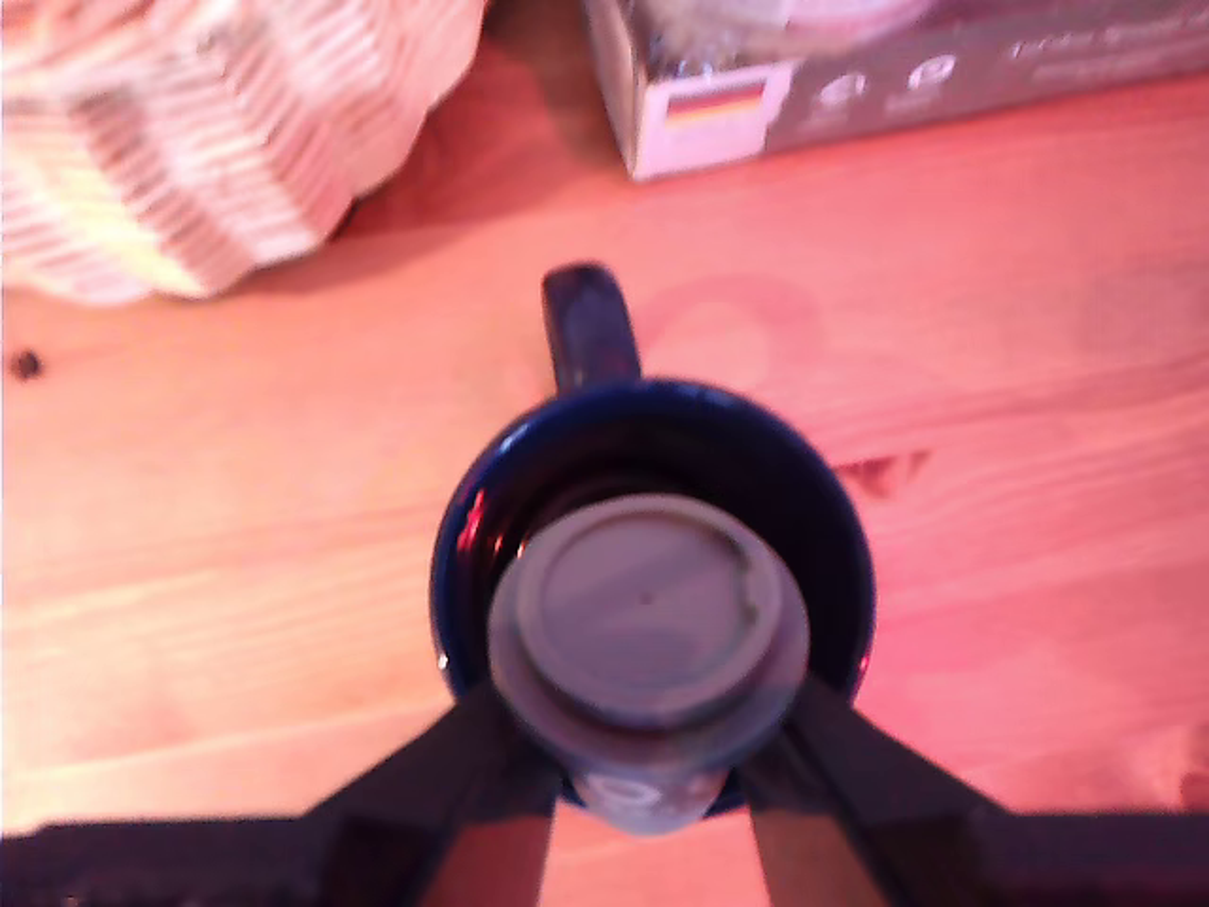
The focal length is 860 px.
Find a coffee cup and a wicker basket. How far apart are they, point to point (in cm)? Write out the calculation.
Coffee cup: at (652, 473), depth: about 18.8 cm
Wicker basket: at (208, 133), depth: about 17.4 cm
Gap in the image plane: about 11.4 cm
Depth gap = 18.8 - 17.4 = 1.4 cm
Distance = sqrt(gap in the image plane^2 + depth gap^2) = sqrt(11.4^2 + 1.4^2) = 11.5 cm
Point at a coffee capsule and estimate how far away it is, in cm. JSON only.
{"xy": [648, 613], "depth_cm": 9.0}
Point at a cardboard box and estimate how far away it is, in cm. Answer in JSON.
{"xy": [886, 78], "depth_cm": 24.0}
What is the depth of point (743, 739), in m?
0.09
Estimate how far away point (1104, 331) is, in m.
0.27
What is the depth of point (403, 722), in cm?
24.2
